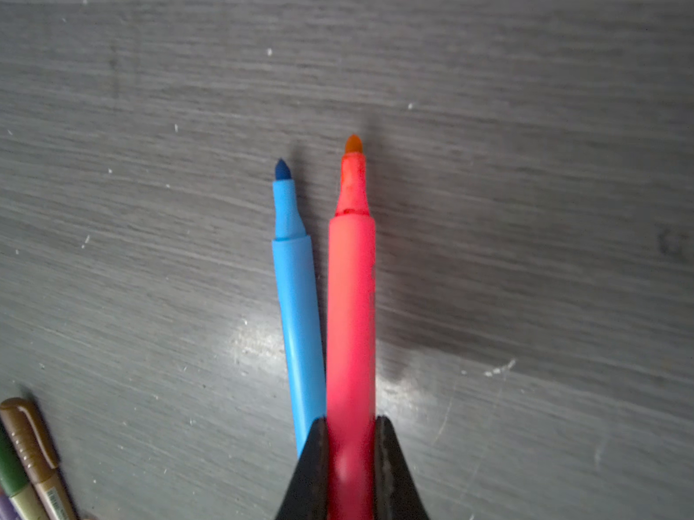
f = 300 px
Please determine whether the uncapped red pen at [352, 294] is closer to the camera than the blue pen at [298, 307]. True or false?

true

Report the depth value at point [321, 315]. (in metres) No need to be exact. Tell me briefly.

Along the camera's viewing axis, point [321, 315] is 0.12 m out.

Measure the uncapped red pen at [352, 294] to the blue pen at [298, 307], straight line. (in metres) No need to be exact. Answer in a sentence.

Going straight from the uncapped red pen at [352, 294] to the blue pen at [298, 307] covers 0.04 m.

Could you check which is nearer to the camera, point [637, 182] or point [324, 345]? Answer in a sentence.

Of the two, point [637, 182] and point [324, 345], the one nearest the camera is point [637, 182].

How far back from the lens is point [27, 323] in metres? No need to be exact. Tell me briefly.

The distance between the lens and point [27, 323] is 0.20 m.

Next, the distance between point [27, 323] and point [528, 225]. (in metres) No need to be exact. Tell me briefly.

From point [27, 323] to point [528, 225] it is 0.29 m.

Which is nearer in depth, point [269, 437] or point [528, 225]? Answer in a sentence.

Between point [269, 437] and point [528, 225], the one that comes first in depth is point [528, 225].

0.063 m: is point [302, 128] farther than that from the camera? True or false?

true

